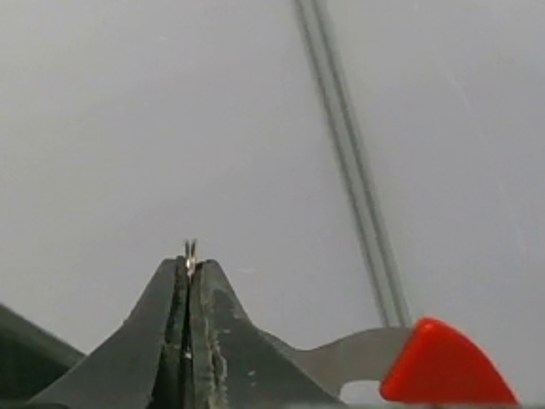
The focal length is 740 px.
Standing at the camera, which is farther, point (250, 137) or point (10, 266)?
point (250, 137)

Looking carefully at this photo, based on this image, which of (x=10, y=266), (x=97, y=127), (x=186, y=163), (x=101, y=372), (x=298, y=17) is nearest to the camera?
(x=101, y=372)

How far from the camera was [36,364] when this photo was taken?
0.180 metres

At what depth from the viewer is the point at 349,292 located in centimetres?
102.1

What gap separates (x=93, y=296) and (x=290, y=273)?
0.266 metres

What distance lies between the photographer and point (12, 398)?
0.186 metres

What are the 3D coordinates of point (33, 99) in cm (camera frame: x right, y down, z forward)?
(-26.5, -11.6, 79.7)

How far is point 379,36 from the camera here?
913mm

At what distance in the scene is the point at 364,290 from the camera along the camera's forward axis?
1.035 m

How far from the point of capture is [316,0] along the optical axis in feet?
3.189

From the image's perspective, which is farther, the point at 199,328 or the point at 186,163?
the point at 186,163

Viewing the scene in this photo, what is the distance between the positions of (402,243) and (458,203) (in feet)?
0.417

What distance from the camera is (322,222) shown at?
100.0 centimetres

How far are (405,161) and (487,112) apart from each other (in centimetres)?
15.0

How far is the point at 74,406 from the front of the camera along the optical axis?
7.7cm

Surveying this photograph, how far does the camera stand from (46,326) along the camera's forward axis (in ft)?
2.637

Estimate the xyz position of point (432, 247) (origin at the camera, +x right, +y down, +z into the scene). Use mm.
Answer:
(199, 53, 960)

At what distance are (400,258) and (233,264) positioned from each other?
9.31 inches

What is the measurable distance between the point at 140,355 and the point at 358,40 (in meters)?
0.887

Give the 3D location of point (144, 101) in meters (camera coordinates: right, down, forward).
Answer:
(-0.152, -0.122, 0.867)

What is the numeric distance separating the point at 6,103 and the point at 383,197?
1.638 ft

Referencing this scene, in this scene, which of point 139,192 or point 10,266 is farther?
point 139,192

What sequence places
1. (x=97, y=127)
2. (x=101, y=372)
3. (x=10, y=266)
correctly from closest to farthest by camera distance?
(x=101, y=372) → (x=10, y=266) → (x=97, y=127)
